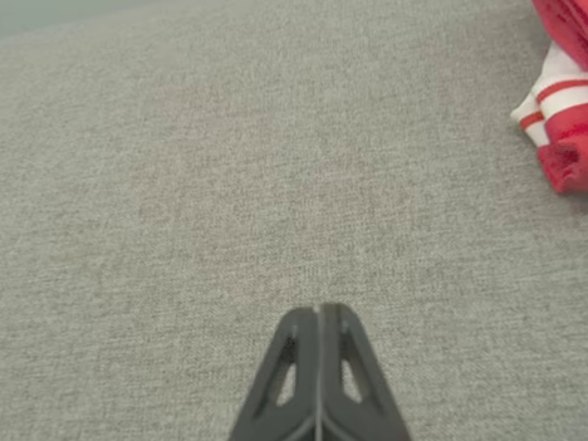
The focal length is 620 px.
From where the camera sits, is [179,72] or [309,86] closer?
[309,86]

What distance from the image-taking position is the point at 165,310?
185 mm

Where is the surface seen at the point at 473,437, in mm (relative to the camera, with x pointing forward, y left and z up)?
(140, -41, -50)

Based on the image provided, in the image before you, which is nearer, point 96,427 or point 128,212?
point 96,427

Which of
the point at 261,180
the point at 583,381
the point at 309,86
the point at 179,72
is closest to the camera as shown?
the point at 583,381

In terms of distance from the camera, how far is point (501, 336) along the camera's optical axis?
15.6cm

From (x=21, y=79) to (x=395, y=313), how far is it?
0.860ft

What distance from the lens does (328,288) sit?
0.178 meters

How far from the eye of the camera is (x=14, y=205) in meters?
0.242

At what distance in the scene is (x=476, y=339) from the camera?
0.156 metres

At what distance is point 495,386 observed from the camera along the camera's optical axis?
0.147 metres

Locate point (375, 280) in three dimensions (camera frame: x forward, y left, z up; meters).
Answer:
(0.176, -0.023, -0.018)

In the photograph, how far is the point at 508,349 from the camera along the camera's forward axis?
15.3cm

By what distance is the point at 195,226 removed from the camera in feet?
0.682

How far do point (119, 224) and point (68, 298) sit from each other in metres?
0.033

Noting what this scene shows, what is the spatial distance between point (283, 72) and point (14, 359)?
6.21 inches

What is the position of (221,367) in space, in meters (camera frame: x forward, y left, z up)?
(0.166, 0.020, -0.040)

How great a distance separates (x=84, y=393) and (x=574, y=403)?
127mm

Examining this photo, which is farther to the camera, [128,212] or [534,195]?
[128,212]

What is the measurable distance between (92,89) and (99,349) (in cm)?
16.4

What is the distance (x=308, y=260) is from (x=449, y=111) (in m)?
0.081

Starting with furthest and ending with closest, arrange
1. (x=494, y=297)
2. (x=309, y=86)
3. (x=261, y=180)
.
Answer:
(x=309, y=86)
(x=261, y=180)
(x=494, y=297)

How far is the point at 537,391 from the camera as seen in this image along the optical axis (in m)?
0.144
